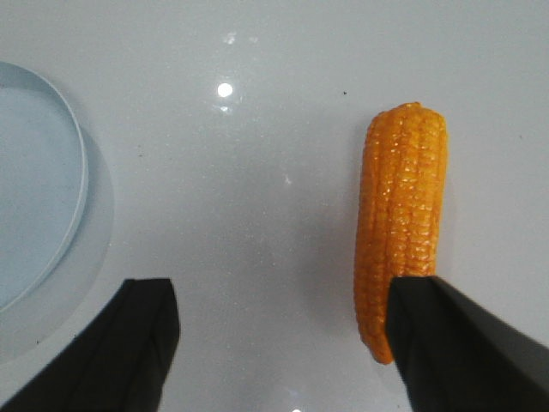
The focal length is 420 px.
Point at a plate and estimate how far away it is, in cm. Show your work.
Location: (43, 150)
Edges: (43, 79), (43, 279)
Size in the image = 279 − 79 = 200 px
Actual size ≈ 13.5 cm
Depth = focal length × actual size / size in the image = 420 × 13.5 / 200 = 28.4 cm
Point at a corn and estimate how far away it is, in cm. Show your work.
Location: (405, 158)
Edges: (357, 229), (438, 236)
Size in the image = √((438 − 357)² + (236 − 229)²) = 81 px
Actual size ≈ 4.0 cm
Depth = focal length × actual size / size in the image = 420 × 4.0 / 81 = 20.7 cm
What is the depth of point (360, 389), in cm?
23.1
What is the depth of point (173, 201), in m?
0.272
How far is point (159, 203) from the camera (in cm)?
27.2
